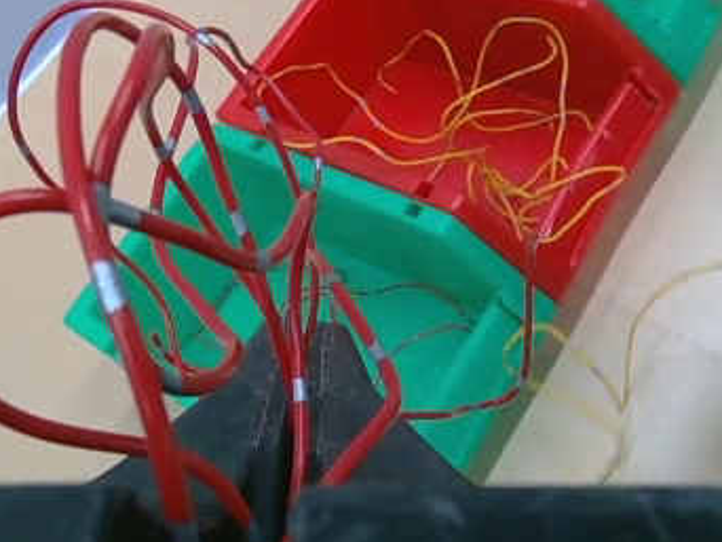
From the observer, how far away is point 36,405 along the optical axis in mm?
454

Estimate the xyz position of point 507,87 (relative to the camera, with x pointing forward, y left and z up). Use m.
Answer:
(0.435, -0.077, 0.097)

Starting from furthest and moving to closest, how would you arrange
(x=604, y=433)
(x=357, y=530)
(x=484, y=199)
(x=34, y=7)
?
(x=34, y=7), (x=484, y=199), (x=604, y=433), (x=357, y=530)

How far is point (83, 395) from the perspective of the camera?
0.447 meters

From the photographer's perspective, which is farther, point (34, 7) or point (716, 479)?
point (34, 7)

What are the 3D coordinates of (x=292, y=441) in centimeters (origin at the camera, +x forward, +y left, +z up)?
(9.0, 0.7, -1.8)

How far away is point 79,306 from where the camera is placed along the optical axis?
1.219 ft

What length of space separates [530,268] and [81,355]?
26.0 cm

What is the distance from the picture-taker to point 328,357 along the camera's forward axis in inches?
4.71

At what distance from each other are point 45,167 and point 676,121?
0.390m

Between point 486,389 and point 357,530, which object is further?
point 486,389

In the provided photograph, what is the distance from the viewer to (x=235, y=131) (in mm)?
391

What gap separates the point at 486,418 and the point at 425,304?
79 mm

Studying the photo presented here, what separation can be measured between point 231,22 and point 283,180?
8.35 inches

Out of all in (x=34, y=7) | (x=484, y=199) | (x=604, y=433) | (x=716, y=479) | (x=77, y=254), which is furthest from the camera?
(x=34, y=7)

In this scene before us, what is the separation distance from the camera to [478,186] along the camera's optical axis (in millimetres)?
417

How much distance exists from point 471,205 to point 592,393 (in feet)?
0.327

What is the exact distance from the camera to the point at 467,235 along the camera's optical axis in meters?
0.332

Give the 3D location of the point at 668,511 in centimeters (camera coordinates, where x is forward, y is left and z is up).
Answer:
(3.3, -1.2, -1.0)

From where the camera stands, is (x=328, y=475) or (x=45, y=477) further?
(x=45, y=477)

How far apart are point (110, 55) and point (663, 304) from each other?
409 mm

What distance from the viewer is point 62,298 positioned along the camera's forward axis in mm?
484

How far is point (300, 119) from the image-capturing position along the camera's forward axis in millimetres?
414
